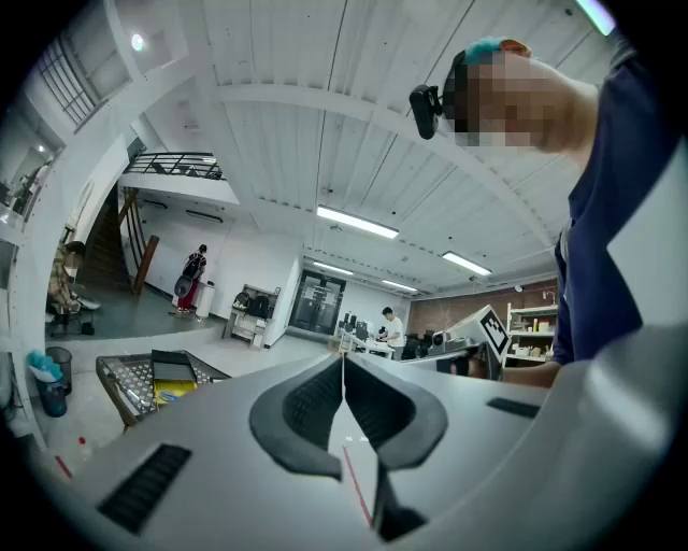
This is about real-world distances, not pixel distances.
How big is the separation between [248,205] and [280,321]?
280.0cm

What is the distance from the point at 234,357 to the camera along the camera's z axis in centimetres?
224.1

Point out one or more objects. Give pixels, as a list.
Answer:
- box (173, 376)

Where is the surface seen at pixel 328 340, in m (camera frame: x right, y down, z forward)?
(-0.528, 2.230, 5.132)

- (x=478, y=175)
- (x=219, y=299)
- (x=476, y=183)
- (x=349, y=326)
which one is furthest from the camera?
(x=349, y=326)

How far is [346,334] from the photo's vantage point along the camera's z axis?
14.683ft

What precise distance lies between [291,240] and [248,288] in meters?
1.59

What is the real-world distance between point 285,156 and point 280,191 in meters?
0.76

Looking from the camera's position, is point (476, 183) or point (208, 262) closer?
point (476, 183)

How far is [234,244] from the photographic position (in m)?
3.58

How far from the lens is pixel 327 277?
17.850 ft

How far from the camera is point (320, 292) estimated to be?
523.9 cm

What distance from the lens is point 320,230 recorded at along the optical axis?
349.5cm

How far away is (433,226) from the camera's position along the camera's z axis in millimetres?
2411

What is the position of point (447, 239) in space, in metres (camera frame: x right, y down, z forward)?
(1.869, -0.617, 2.615)

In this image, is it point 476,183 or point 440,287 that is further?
point 440,287

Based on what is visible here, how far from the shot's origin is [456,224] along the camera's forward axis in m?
2.19

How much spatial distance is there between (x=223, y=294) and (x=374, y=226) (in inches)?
141.33
